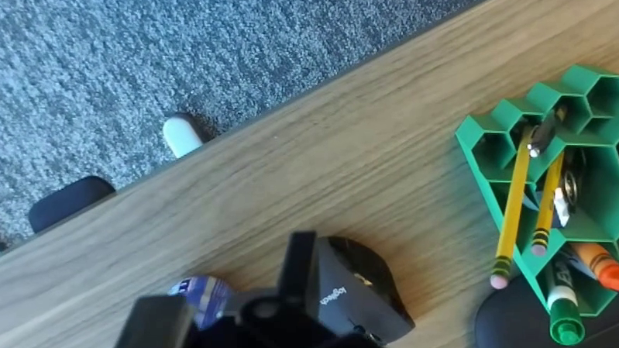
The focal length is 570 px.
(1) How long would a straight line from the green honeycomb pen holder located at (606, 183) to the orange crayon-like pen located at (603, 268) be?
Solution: Approx. 6.5 centimetres
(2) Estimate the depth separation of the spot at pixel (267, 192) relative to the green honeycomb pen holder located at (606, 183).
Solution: Approx. 7.2 centimetres
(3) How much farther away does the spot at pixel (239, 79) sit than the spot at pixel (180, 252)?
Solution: Approx. 71.9 centimetres
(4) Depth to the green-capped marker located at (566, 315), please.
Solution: Approx. 30.4 centimetres
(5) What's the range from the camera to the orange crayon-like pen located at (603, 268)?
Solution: Approx. 29.8 centimetres
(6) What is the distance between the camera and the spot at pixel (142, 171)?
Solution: Approx. 122.2 centimetres
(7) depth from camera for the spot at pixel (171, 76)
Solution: Approx. 115.2 centimetres
